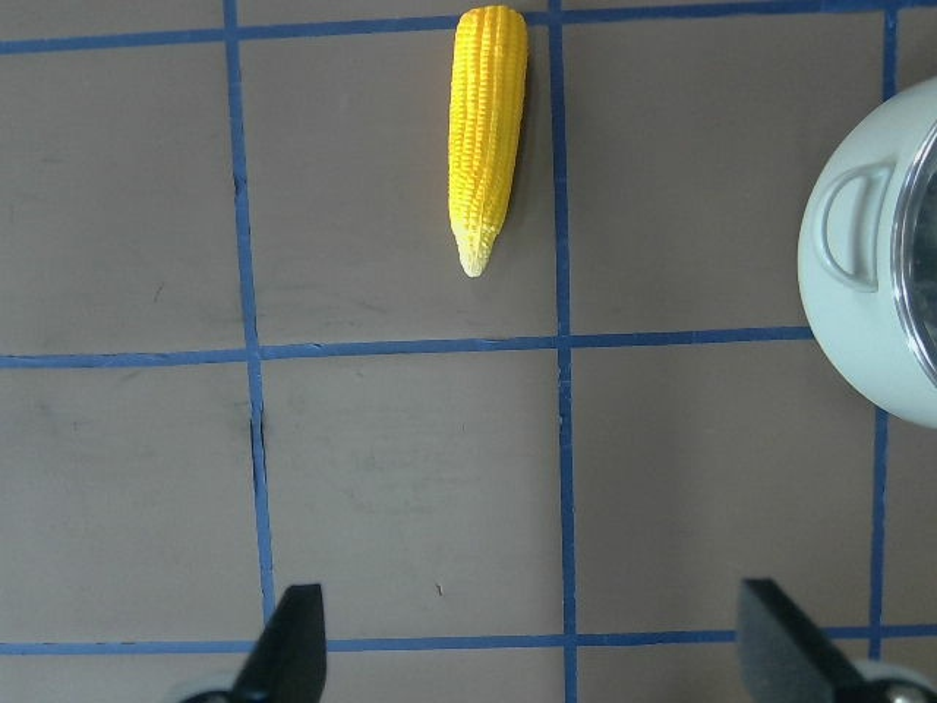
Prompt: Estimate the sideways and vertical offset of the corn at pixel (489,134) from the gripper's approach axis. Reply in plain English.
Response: The alignment correction needed for the corn at pixel (489,134) in the gripper's own frame is 0.1 cm to the left and 17.4 cm up.

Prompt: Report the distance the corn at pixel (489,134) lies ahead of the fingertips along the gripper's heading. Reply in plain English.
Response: Measured along the approach axis, the fingertips are short of the corn at pixel (489,134) by 32.0 cm.

